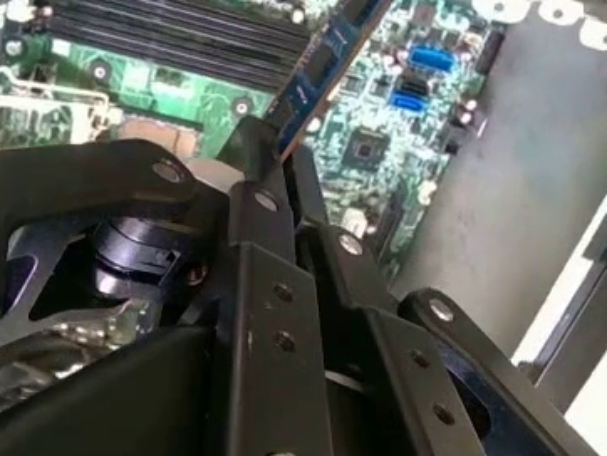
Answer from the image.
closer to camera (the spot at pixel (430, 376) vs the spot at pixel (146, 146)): the spot at pixel (430, 376)
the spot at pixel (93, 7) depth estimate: 0.303 metres
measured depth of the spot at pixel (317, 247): 0.127 metres
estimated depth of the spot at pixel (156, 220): 0.107 metres
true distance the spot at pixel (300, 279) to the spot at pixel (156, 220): 0.026 metres
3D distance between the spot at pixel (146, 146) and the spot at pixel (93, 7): 0.222 metres
